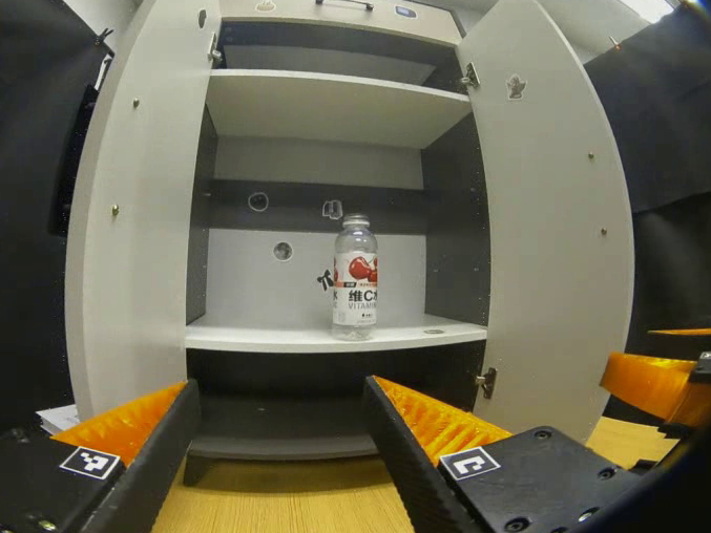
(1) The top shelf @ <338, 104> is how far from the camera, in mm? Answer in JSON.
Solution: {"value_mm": 529}
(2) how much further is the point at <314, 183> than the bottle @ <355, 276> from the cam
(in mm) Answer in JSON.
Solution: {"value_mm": 243}
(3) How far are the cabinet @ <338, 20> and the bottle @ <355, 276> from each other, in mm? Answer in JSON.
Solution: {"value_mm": 513}
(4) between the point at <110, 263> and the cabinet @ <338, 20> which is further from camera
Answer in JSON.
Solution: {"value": "cabinet @ <338, 20>"}
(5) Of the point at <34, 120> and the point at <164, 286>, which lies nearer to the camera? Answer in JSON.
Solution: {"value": "point at <164, 286>"}
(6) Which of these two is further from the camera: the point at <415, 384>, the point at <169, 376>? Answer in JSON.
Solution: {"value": "point at <415, 384>"}
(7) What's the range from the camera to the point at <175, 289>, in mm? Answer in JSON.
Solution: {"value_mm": 328}
